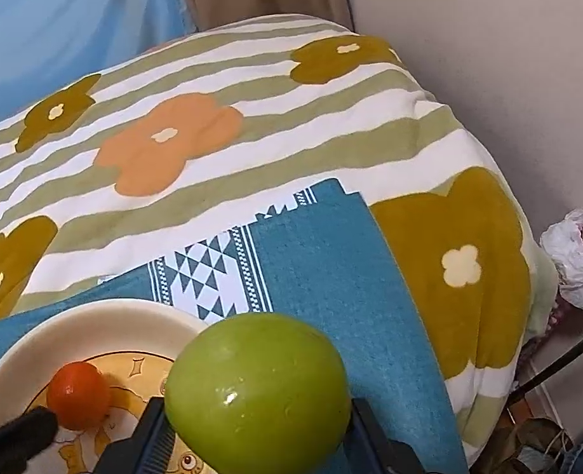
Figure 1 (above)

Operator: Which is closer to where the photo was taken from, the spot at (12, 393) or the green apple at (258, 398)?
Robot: green apple at (258, 398)
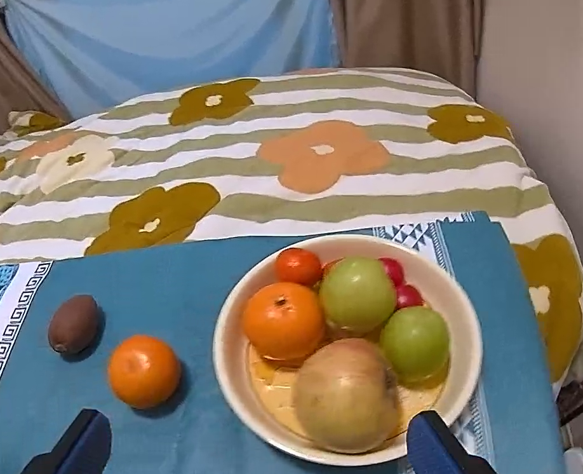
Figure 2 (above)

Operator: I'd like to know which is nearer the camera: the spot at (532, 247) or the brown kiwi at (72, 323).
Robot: brown kiwi at (72, 323)
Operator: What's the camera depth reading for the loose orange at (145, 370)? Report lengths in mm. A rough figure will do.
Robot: 258
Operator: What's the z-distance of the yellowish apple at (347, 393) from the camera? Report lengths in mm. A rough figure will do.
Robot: 197
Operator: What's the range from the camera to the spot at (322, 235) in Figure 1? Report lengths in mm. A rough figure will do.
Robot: 231
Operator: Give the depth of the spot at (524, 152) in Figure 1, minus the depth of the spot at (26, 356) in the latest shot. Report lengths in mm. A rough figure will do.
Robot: 322
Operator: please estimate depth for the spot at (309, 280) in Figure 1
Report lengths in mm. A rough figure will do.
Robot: 213
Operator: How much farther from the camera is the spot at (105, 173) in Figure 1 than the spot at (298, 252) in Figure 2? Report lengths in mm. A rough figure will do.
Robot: 320
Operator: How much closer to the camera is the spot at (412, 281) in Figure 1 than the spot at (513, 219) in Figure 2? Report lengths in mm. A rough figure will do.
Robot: 220
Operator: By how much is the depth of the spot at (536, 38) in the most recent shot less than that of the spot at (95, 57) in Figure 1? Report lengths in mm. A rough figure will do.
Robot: 361
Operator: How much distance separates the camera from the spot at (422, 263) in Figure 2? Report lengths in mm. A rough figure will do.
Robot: 317
